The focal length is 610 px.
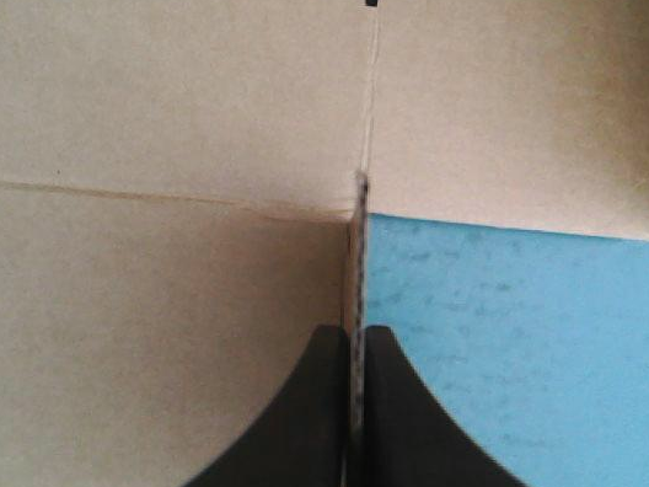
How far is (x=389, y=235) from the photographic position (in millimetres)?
192

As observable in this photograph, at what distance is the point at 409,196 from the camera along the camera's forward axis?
0.19 meters

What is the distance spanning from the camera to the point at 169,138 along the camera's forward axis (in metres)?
0.18

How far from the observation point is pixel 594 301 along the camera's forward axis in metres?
0.20

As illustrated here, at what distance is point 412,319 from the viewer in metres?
0.20

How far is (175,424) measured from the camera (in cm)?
18.4

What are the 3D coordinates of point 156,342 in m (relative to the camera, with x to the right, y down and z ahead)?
(-0.049, 0.029, 0.182)

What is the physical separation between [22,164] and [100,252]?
0.106ft

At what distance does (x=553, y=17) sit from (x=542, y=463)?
14.7cm

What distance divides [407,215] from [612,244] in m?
0.07

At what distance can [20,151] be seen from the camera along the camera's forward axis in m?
0.17

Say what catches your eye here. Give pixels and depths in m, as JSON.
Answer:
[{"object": "box", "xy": [140, 129], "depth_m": 0.178}]

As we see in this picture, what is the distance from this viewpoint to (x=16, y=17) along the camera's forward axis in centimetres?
17.2

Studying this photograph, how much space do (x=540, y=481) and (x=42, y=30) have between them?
0.679 feet

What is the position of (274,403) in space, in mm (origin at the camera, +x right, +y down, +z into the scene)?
(-7, 23, 91)

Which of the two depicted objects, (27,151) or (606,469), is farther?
(606,469)

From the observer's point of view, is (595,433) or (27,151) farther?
(595,433)
